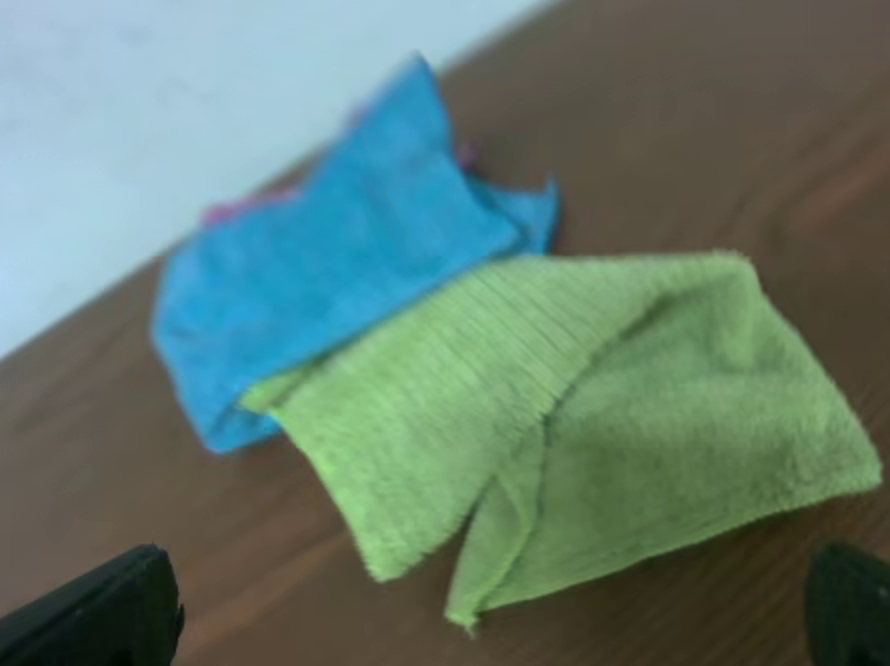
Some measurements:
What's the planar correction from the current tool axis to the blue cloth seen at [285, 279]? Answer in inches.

3.9 to the left / 1.0 down

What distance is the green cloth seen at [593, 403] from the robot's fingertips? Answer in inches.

6.9

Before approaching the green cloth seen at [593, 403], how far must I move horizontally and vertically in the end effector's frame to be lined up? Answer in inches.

1.7 to the right / 2.2 down

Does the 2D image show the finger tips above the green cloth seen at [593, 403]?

no

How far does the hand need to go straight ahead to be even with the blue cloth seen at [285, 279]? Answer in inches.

9.2

